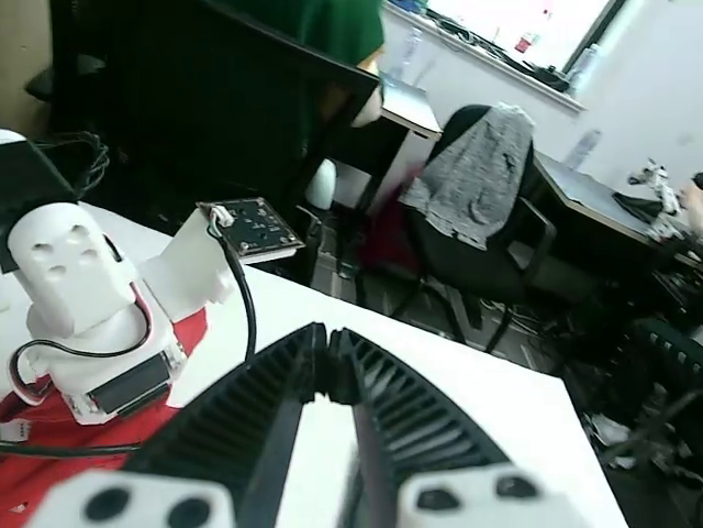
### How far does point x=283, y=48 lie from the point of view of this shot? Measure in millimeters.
I'd say 723 millimeters.

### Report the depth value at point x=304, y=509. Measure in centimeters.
It's about 40.5 centimeters away.

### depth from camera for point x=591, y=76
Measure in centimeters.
Its depth is about 220.2 centimeters.

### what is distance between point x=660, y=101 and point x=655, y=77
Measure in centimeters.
I get 11.7 centimeters.

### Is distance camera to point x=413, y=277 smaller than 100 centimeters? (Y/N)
N

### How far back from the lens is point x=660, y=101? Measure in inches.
Close to 88.4 inches.

